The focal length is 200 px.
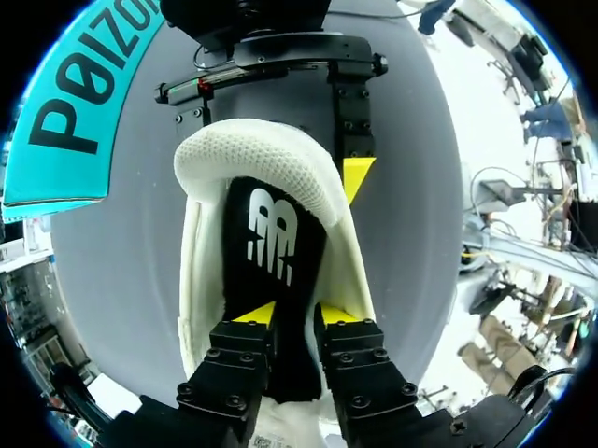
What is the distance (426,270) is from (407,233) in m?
0.05

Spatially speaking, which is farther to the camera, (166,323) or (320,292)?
(166,323)

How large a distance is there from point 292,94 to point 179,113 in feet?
0.32

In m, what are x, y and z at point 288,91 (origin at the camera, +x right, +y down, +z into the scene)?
(-0.010, -0.120, 0.143)

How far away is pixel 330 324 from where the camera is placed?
0.09 metres

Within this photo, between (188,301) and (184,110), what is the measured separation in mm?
112

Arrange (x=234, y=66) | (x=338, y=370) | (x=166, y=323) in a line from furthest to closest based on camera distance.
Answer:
(x=166, y=323) → (x=234, y=66) → (x=338, y=370)

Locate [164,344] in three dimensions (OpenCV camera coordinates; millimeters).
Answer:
(-164, 142, 168)

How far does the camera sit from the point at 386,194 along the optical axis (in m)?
0.16

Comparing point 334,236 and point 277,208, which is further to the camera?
point 277,208

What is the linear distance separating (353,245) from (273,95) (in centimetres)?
14.4

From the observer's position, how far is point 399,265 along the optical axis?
163mm

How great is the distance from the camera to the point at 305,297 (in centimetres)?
12.3

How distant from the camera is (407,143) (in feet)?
0.50

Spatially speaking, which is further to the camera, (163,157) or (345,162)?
(163,157)

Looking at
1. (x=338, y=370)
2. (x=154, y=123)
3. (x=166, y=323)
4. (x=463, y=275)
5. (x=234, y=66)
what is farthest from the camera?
(x=463, y=275)

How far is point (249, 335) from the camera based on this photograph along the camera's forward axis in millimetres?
76

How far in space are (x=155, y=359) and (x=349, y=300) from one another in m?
0.28

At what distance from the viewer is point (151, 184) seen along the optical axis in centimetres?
14.8

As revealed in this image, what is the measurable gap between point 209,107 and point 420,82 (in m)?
0.23

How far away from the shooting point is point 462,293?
0.64 meters

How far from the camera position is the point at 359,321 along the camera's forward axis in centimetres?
9.0

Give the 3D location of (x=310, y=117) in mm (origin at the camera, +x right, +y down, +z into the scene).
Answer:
(9, -94, 147)
